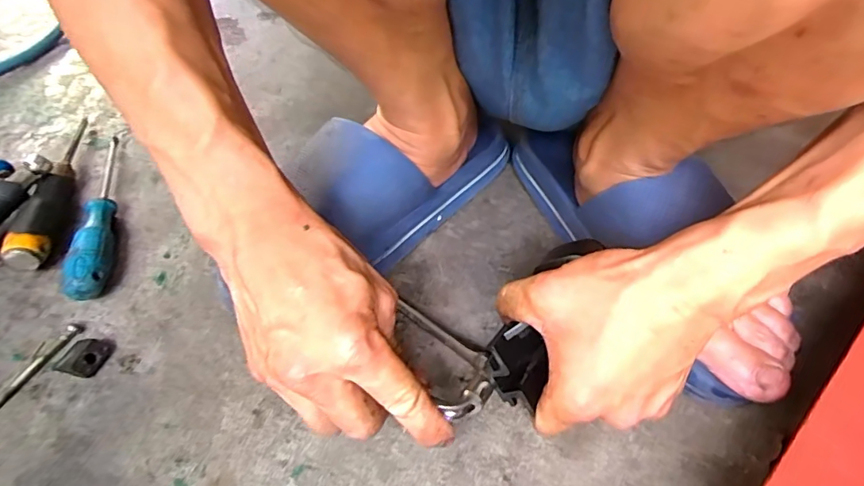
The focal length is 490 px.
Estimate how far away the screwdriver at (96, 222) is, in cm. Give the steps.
Edges: (118, 139), (61, 293)
Actual span parallel to the image plane ≈ 13.8 cm
Apparent span = √((118 - 61)² + (293 - 139)²) = 164 px
Distance = focal length × actual span / apparent span = 490 × 13.8 / 164 = 41.2 cm
